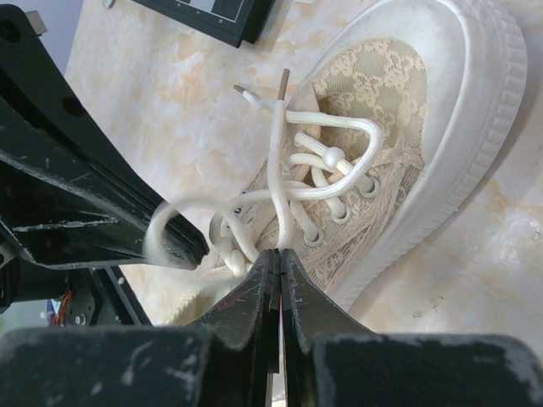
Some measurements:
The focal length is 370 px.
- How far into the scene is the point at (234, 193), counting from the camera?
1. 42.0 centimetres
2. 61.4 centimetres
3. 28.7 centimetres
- 3
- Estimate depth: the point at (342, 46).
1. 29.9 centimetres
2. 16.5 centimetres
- 2
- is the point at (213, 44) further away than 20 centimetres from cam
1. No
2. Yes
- 2
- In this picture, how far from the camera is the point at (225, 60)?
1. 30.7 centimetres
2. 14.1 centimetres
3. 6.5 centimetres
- 1
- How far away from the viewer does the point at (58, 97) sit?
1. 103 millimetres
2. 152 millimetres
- 2
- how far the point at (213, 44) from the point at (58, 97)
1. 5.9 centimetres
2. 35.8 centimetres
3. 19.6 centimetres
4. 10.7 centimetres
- 3
